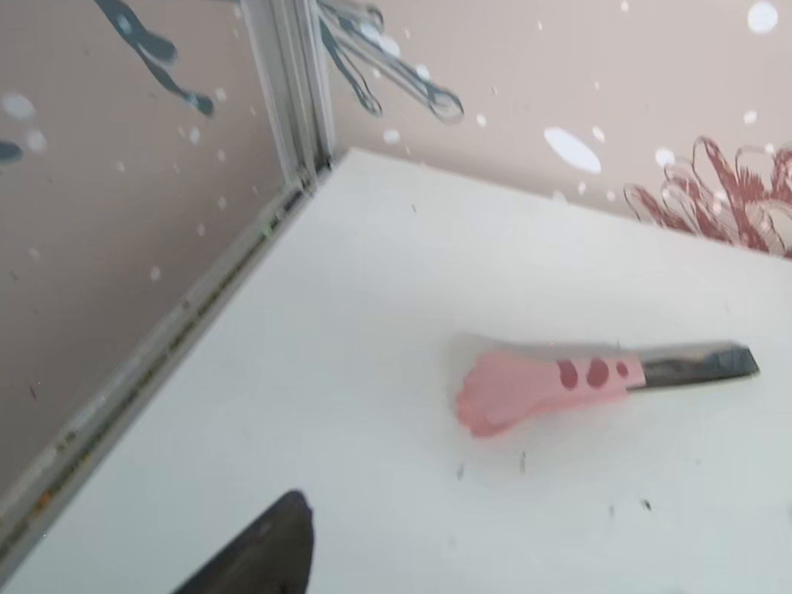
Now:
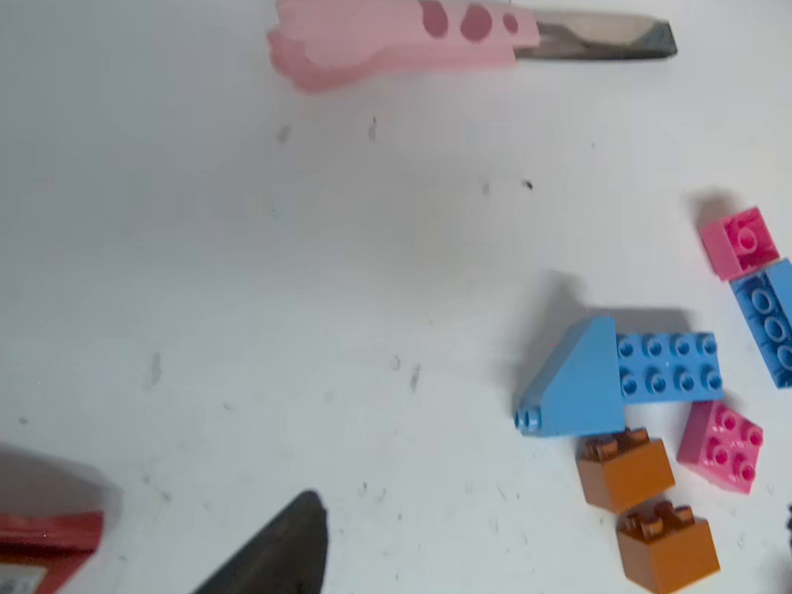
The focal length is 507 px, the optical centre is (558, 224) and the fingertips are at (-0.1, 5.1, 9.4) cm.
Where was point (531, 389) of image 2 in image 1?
out of view
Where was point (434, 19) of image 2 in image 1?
[567, 375]
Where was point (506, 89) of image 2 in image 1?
[624, 417]
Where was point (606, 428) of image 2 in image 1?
out of view
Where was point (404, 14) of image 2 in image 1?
[547, 374]
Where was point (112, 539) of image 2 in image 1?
out of view
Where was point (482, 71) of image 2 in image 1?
[603, 404]
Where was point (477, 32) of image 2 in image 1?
[599, 380]
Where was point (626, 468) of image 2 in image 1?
out of view
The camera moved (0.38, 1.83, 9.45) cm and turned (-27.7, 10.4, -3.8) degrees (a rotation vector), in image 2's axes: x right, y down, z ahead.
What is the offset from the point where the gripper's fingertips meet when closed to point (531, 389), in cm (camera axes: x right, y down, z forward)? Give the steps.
Same point in image 1: out of view, so can't triangulate
Depth by eye ~ 23.6 cm
Right of the camera ~ -1.2 cm
Down from the camera ~ 7.2 cm
Offset = (right, down, depth) - fingertips = (-1.2, 7.2, 23.6) - (-0.1, 5.1, 9.4) = (-1.1, 2.1, 14.2) cm
Between the fingers? no
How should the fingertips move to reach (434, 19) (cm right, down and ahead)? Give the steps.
Same point in image 1: (567, 375)
Lens distortion: small, but non-square pixels can throw off triangulation
Depth by eye ~ 24.9 cm
Right of the camera ~ -6.1 cm
Down from the camera ~ -9.5 cm
Offset = (right, down, depth) - fingertips = (-6.1, -9.5, 24.9) - (-0.1, 5.1, 9.4) = (-6.0, -14.6, 15.5) cm
Between the fingers? no
